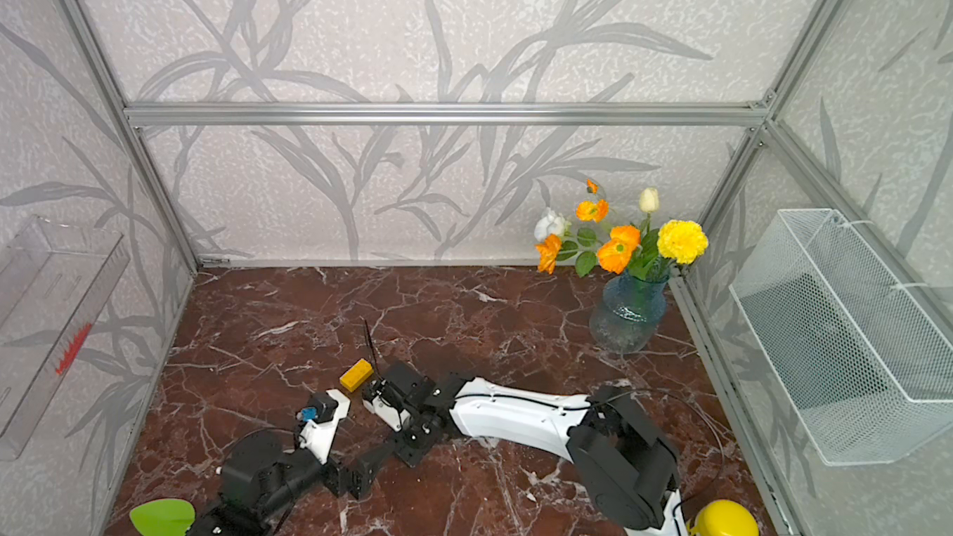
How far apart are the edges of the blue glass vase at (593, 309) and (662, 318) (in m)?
0.13
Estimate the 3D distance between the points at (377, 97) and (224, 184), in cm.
38.6
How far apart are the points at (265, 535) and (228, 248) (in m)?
0.80
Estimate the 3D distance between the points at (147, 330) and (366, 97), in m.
0.66
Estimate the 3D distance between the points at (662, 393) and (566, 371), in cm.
18.6
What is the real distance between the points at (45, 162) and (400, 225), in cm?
66.5
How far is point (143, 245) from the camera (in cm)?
107.4
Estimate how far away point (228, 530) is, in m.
0.60
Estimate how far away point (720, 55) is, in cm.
90.2
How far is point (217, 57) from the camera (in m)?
0.90
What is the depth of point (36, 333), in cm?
77.5
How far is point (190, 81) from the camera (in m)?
0.93
